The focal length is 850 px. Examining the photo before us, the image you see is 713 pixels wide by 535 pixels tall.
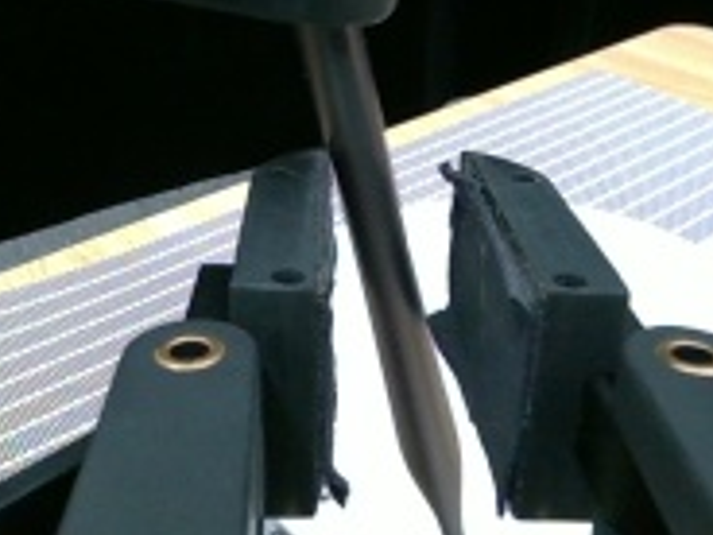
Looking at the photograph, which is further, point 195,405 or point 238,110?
point 238,110

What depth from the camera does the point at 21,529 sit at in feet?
0.208

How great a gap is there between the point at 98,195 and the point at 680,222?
92.3 cm

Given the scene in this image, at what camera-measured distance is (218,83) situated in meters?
1.179

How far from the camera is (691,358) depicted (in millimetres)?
72

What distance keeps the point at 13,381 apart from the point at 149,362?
26.9cm

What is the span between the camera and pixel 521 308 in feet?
0.253

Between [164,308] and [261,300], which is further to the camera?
[164,308]

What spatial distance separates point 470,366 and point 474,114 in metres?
0.406

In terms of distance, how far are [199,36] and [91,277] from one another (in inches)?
32.83

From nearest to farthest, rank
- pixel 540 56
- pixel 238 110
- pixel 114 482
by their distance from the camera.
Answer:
pixel 114 482 < pixel 238 110 < pixel 540 56

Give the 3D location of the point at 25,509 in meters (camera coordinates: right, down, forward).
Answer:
(-0.025, 0.018, 0.064)

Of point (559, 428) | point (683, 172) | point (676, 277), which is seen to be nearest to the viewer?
point (559, 428)

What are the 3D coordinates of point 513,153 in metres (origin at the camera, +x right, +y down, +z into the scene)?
(0.082, -0.061, 0.445)

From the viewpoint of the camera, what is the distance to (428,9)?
4.428 ft

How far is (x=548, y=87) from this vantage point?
508mm

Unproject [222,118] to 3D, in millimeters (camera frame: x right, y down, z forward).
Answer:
(-196, -219, 1214)

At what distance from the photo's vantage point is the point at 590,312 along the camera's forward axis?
0.243ft

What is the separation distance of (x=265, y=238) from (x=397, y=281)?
1.5 centimetres

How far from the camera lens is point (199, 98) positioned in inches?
46.22

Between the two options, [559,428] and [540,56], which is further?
[540,56]

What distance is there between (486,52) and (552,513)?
4.793 feet

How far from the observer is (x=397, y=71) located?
4.553 feet
